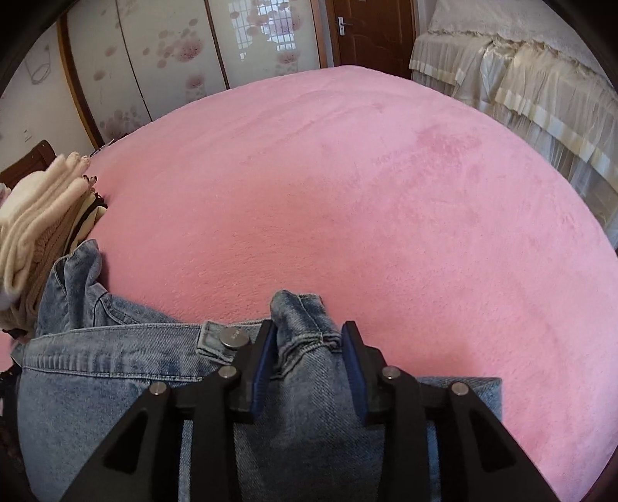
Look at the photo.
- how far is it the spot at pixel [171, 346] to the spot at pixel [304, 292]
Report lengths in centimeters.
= 8
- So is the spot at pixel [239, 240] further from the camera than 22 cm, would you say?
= No.
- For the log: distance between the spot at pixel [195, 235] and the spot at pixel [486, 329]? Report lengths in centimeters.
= 21
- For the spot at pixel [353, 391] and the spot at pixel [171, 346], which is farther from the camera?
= spot at pixel [171, 346]
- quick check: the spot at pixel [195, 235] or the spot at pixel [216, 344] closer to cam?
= spot at pixel [216, 344]
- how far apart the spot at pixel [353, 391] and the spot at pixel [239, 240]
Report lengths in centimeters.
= 13
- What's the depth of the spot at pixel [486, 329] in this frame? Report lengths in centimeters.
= 10
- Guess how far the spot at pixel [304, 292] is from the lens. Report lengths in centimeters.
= 13
